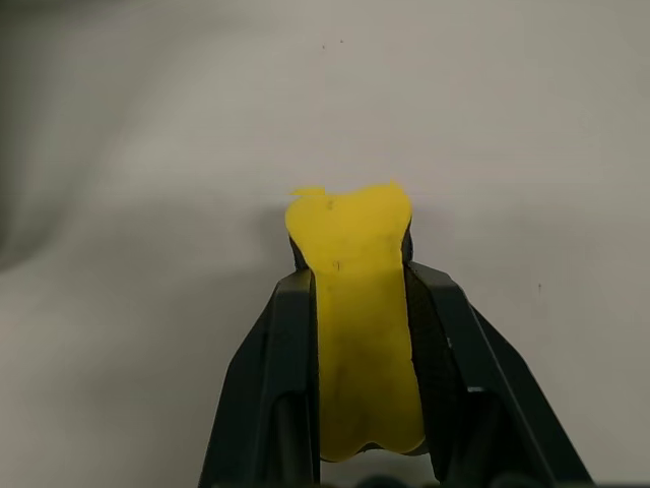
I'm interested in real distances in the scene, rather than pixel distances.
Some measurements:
The segment joining pixel (385, 276) and pixel (210, 200) has a length of 6.9 cm.
The distance between the lens and pixel (385, 276) is 9.4 cm.
Pixel (381, 189) lies at roughly 10.8 cm from the camera.
In the real scene, pixel (191, 262) and pixel (344, 288) are separated by 5.3 cm, point to point.
The Euclidean distance from pixel (260, 357) to pixel (296, 243) measures 3.8 cm.
From where the picture was taken, pixel (344, 288) is about 9.3 cm away.
